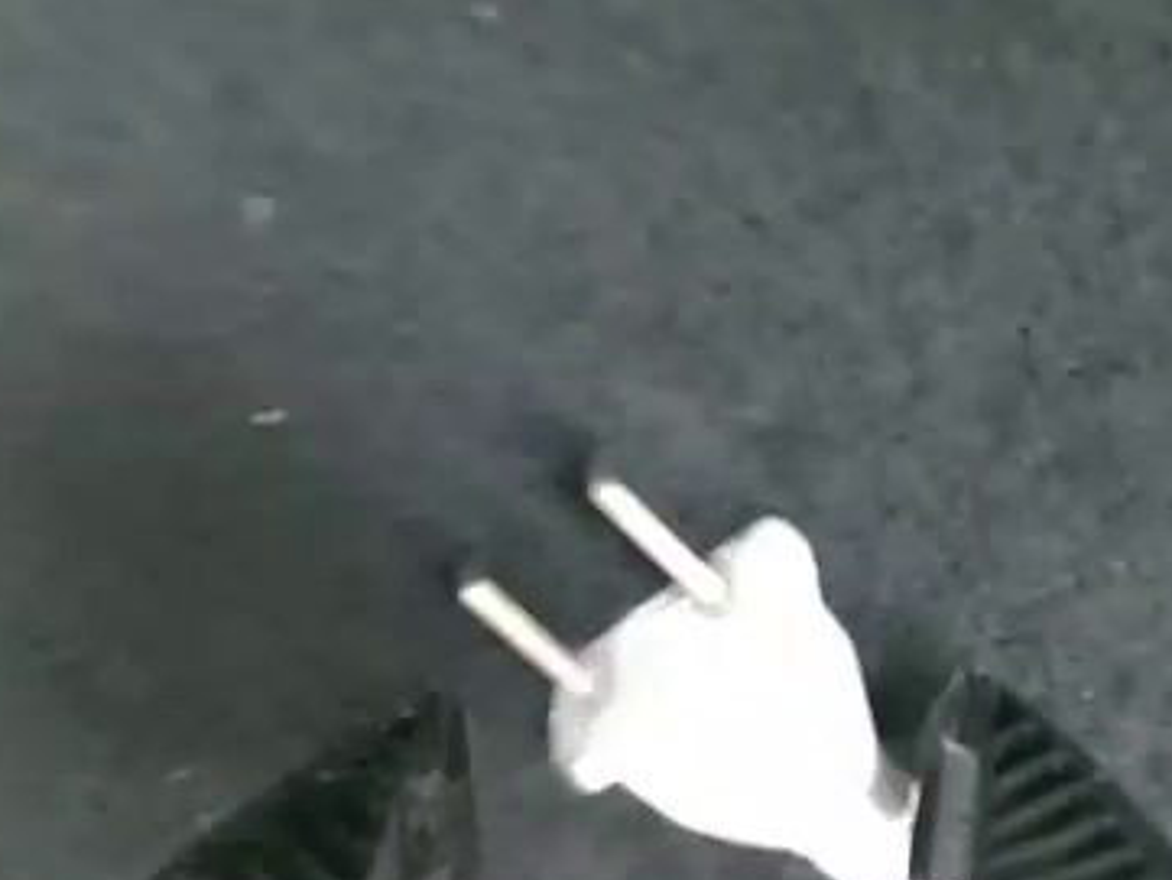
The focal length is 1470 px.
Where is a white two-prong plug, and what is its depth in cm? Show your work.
Position in the image: (715, 706)
Edge pixels: (630, 788), (855, 657)
Size in the image = sqrt((855 - 630)^2 + (788 - 657)^2) = 260 px
Actual size ≈ 2.2 cm
Distance from the camera = focal length * actual size / size in the image = 1470 * 2.2 / 260 = 12.4 cm
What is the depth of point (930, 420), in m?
0.117
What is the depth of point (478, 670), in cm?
12.8
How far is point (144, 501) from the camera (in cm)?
11.5
